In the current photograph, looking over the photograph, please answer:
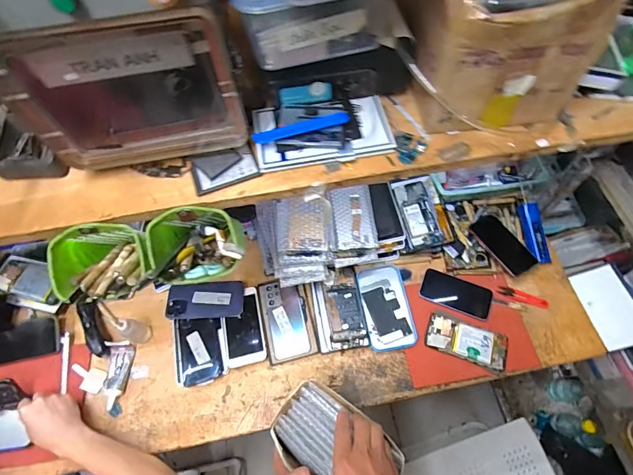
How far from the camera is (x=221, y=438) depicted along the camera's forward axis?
680 mm

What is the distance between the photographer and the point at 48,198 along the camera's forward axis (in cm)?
45.1

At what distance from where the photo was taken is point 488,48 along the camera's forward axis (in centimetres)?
35.3

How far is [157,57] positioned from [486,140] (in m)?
0.384

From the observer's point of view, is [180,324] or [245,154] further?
[180,324]

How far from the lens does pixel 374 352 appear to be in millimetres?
728

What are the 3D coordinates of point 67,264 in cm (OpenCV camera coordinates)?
(-31.7, 3.5, 47.5)

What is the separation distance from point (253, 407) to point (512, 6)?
0.720 meters

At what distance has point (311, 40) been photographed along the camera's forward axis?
36.6 cm

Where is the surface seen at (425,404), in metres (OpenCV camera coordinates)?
(0.420, 0.642, 1.376)

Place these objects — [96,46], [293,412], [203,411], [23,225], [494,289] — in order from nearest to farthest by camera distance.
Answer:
1. [96,46]
2. [23,225]
3. [293,412]
4. [203,411]
5. [494,289]

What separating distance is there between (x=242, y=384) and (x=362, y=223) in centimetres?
39.6

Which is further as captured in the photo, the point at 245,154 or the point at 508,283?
the point at 508,283

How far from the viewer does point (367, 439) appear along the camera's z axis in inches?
18.34

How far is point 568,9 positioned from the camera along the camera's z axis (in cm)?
31.5

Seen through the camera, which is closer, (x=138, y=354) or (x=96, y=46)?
(x=96, y=46)

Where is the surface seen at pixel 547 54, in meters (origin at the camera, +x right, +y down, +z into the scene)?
(0.241, -0.190, 0.367)

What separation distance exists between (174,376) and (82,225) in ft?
1.357

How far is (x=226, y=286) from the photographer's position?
792 mm

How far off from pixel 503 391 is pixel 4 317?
1.443 metres

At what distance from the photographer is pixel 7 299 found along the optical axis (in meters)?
0.799

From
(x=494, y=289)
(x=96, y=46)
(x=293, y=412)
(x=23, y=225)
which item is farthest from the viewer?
(x=494, y=289)

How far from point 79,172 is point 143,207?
10.8cm
